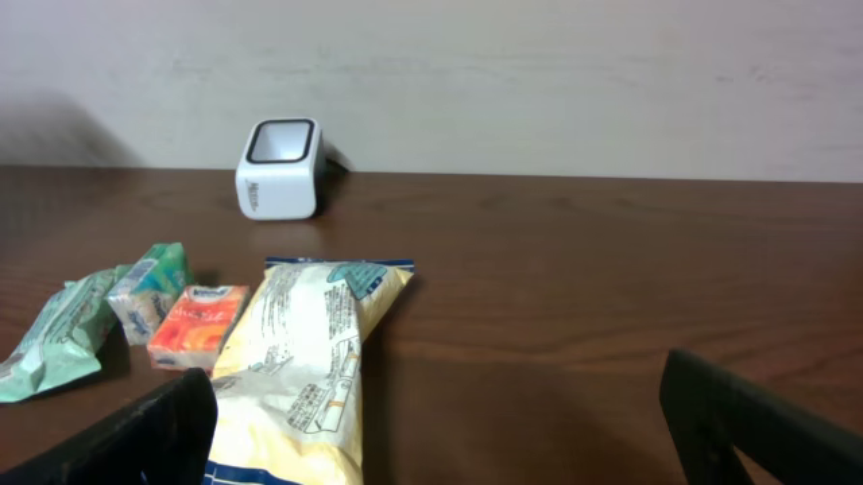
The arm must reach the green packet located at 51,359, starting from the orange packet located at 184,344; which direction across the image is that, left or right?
left

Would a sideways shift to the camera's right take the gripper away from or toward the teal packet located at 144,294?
away from

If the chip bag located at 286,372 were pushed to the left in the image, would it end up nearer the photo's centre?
no

